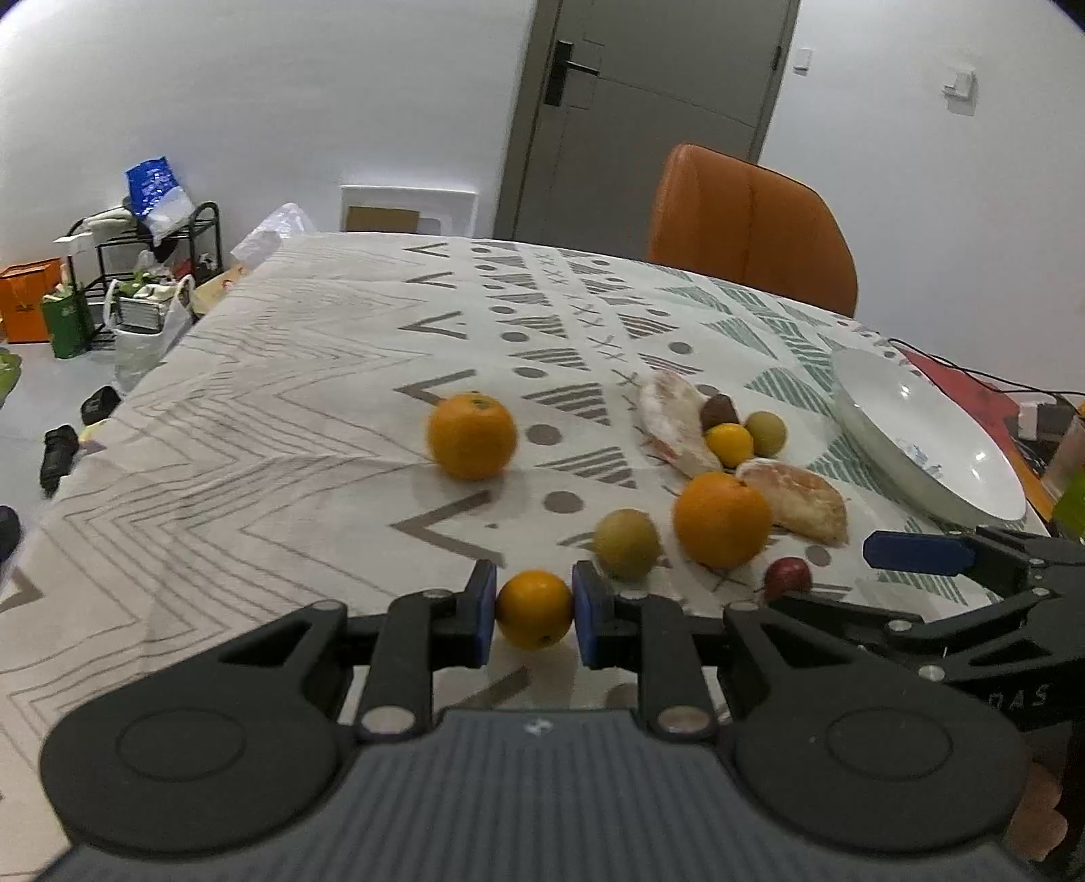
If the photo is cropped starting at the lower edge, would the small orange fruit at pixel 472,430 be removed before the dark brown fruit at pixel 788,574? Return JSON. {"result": "no"}
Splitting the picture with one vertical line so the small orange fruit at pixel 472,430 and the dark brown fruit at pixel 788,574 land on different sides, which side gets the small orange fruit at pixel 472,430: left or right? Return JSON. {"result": "left"}
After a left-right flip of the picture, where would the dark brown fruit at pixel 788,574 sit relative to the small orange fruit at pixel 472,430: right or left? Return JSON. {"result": "left"}
